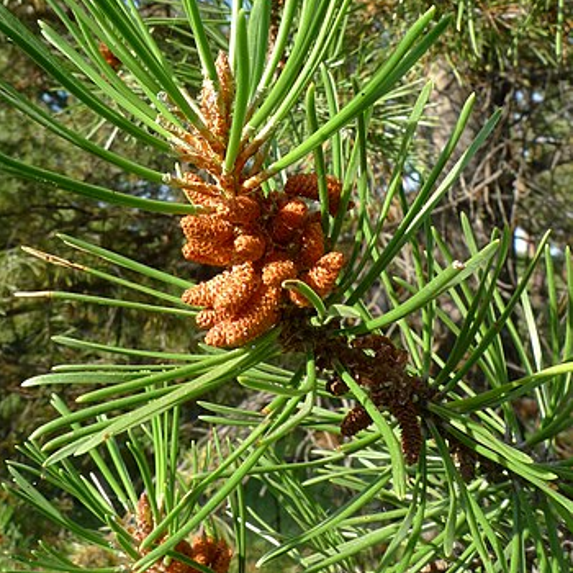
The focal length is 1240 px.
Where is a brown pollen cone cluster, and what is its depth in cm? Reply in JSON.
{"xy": [249, 231], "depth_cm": 21.6}
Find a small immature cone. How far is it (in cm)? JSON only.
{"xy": [248, 321], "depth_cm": 21.0}
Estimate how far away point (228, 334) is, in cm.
20.9
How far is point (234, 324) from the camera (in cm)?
21.0
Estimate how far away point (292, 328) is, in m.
0.225
